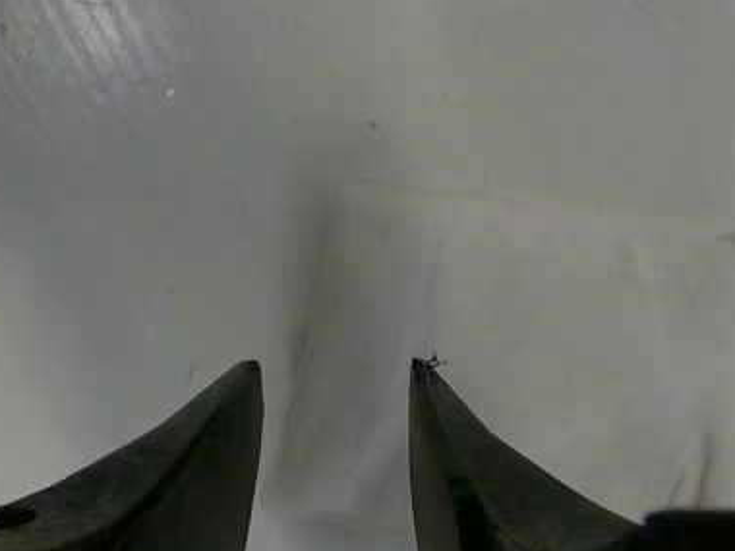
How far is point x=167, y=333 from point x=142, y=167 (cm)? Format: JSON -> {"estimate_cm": 3.8}
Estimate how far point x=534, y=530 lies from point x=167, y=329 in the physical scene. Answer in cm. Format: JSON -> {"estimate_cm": 11.8}
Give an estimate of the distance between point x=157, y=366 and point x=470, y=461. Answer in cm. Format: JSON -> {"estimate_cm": 10.1}
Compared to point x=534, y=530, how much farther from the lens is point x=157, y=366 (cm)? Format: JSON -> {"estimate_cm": 10.3}
